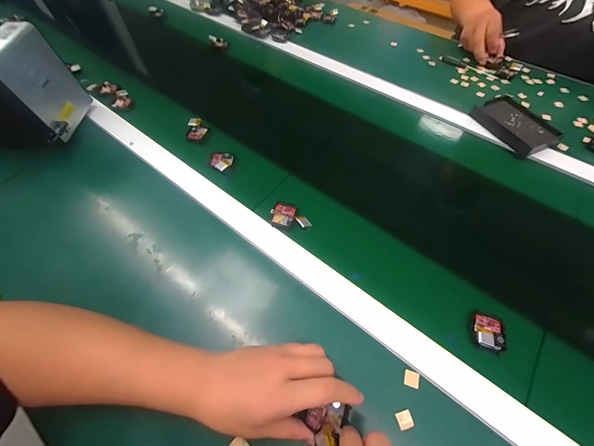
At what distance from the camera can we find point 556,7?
0.611m

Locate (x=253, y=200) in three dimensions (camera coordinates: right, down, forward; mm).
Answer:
(-109, -57, 665)

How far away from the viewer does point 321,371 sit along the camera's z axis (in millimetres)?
249

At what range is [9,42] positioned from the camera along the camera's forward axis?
0.384m

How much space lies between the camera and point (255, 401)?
8.97 inches

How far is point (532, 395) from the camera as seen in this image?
29.4 centimetres

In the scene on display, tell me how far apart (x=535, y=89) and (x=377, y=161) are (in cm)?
50.3

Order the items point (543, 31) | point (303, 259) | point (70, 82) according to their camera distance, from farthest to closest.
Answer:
point (303, 259) → point (543, 31) → point (70, 82)

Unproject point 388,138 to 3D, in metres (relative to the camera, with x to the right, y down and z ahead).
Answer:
(0.348, -0.320, 1.008)

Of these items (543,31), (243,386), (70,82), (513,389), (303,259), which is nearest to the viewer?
(243,386)

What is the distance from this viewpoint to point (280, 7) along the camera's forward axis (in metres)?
0.702

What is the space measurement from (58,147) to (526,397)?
2.581 feet

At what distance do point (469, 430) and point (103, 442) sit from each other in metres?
0.404

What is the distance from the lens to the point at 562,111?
1.811 feet

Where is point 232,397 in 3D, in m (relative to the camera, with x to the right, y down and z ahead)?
(-0.056, 0.152, 0.230)

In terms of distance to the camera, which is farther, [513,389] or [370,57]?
[370,57]

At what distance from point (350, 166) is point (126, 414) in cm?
95.7

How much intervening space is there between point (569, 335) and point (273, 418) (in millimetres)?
922

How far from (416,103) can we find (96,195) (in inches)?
28.16

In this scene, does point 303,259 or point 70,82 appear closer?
point 70,82

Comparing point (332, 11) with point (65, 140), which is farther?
point (332, 11)

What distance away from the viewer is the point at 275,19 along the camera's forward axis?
2.279 ft

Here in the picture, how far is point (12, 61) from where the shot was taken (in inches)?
14.98
